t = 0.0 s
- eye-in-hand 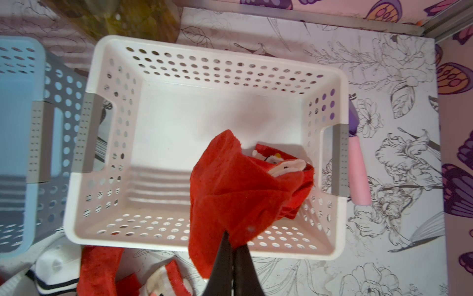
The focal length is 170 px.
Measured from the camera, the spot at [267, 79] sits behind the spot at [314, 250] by 4.9 cm.
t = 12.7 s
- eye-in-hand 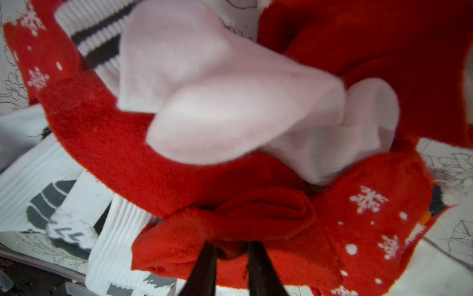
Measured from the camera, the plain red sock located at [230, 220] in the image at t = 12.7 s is 8.0 cm away.
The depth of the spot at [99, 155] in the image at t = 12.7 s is 9.0 cm.
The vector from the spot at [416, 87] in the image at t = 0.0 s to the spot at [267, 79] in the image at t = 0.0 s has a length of 29.4 cm.
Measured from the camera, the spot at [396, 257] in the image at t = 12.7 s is 10.9 cm away.
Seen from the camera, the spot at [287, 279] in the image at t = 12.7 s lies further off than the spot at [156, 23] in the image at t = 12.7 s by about 4.5 cm.
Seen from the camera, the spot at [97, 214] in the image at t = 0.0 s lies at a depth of 19.2 cm.
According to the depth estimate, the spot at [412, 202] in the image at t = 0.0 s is 28.4 cm from the camera.
